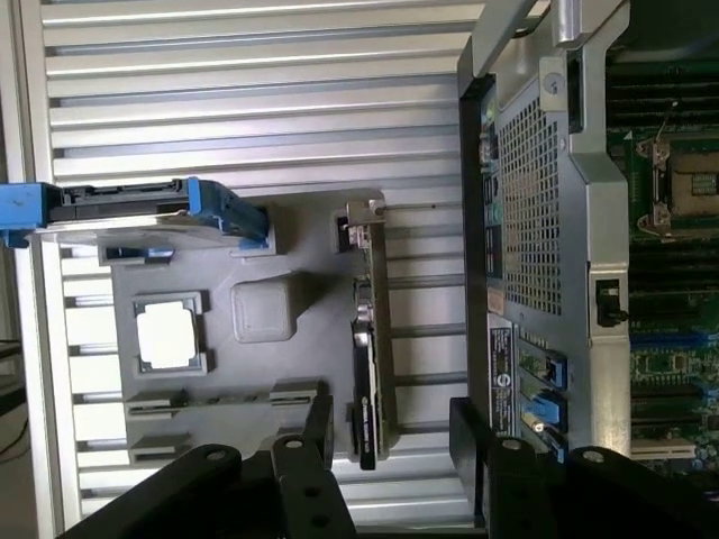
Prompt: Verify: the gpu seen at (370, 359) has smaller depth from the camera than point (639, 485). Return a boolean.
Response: False

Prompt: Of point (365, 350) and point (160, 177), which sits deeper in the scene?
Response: Point (160, 177)

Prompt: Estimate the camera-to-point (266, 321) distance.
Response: About 20.7 cm

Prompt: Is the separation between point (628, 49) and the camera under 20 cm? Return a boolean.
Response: False

